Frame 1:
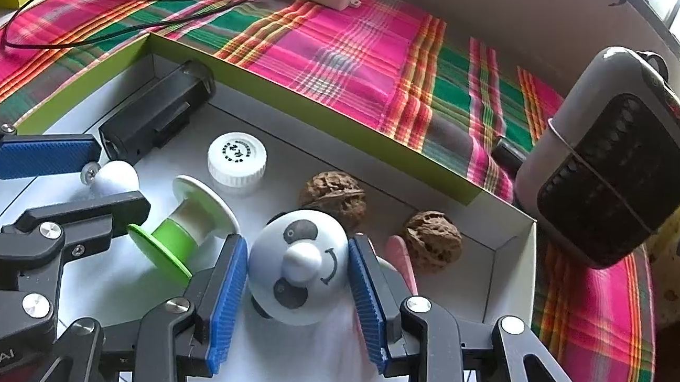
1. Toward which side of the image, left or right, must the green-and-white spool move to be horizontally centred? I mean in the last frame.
right
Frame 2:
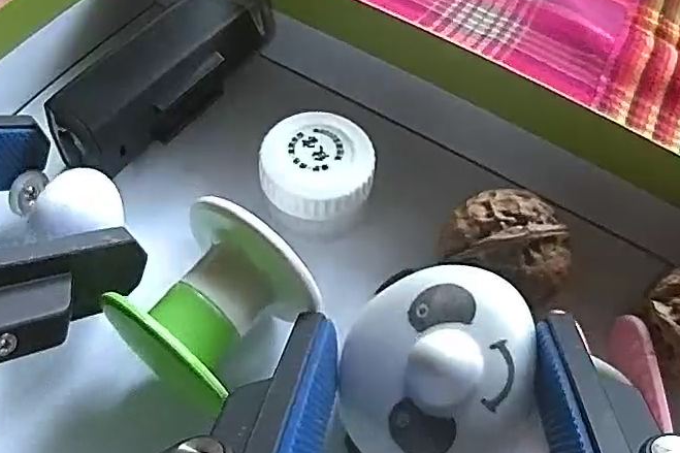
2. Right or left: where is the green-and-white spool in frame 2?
left
